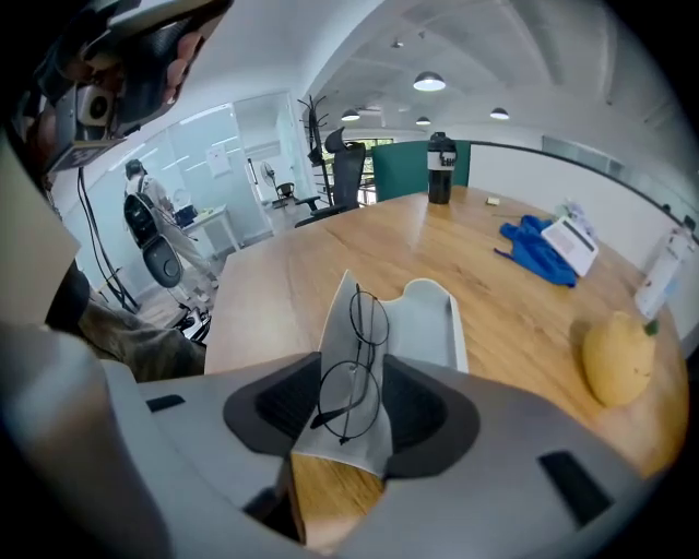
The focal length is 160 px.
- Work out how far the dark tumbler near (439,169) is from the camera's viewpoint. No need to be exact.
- Its depth is about 39 cm.
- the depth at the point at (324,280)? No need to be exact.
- Approximately 24 cm.
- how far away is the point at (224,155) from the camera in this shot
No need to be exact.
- Roughly 186 cm.
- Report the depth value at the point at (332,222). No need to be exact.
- Depth: 43 cm.
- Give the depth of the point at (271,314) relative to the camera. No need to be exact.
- Looks like 20 cm.
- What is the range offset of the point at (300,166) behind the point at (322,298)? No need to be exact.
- The point at (300,166) sits 245 cm further back.
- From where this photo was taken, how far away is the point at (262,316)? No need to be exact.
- The depth is 20 cm.
